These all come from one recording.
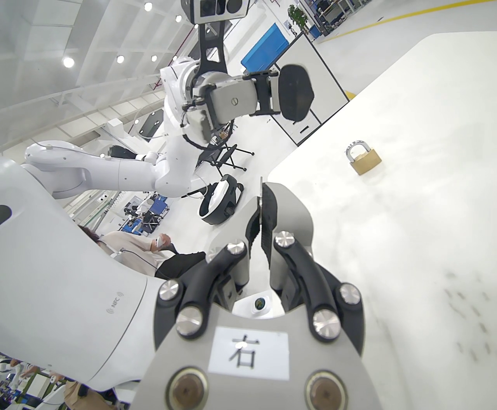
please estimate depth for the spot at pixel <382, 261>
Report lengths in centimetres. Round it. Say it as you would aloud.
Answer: twenty-two centimetres
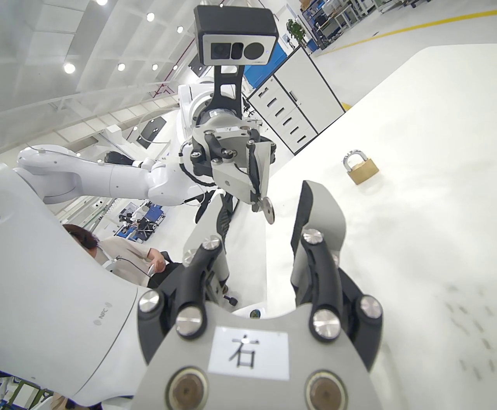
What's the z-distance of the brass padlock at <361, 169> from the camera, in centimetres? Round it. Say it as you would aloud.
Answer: thirty-two centimetres
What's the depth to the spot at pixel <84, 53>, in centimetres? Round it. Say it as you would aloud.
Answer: two hundred eighty-nine centimetres
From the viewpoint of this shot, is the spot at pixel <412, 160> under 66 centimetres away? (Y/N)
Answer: Y
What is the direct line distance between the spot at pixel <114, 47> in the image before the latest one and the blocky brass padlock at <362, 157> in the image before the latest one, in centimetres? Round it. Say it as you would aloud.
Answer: five hundred ten centimetres
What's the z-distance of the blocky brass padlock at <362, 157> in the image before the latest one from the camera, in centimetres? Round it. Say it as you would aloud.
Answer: thirty-two centimetres
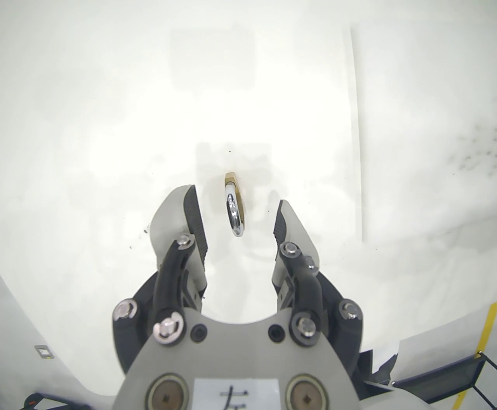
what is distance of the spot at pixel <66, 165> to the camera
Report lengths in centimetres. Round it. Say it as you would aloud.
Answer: sixteen centimetres
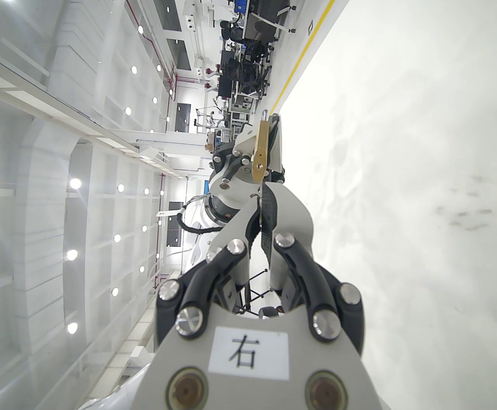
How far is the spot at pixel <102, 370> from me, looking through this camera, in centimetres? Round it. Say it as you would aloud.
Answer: three hundred forty centimetres
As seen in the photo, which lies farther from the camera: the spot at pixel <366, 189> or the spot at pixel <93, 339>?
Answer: the spot at pixel <93, 339>
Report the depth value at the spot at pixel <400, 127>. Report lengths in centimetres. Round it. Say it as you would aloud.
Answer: twenty centimetres
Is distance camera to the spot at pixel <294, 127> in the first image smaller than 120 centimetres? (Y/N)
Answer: N
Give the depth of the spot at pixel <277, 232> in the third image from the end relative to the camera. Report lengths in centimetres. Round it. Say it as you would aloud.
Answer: forty-three centimetres
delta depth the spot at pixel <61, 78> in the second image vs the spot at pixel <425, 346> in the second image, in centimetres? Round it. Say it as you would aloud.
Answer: two hundred seventy-four centimetres
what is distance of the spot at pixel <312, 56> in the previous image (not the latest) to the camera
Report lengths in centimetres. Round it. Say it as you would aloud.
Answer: fourteen centimetres
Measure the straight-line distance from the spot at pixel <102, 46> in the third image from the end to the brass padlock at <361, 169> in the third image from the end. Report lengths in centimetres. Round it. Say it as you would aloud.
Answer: four hundred seventy-eight centimetres
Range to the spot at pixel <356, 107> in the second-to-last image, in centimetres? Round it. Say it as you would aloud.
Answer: fifteen centimetres
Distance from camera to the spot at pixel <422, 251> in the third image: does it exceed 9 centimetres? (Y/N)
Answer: Y
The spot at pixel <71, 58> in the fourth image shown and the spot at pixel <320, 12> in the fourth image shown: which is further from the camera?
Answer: the spot at pixel <71, 58> in the fourth image shown
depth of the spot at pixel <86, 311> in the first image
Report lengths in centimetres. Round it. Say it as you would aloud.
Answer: twenty-eight centimetres
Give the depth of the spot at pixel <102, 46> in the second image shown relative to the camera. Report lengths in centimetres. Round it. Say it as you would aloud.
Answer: three hundred ten centimetres
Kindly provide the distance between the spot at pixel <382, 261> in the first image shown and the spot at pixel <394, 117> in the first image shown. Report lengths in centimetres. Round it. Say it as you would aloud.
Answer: thirty centimetres
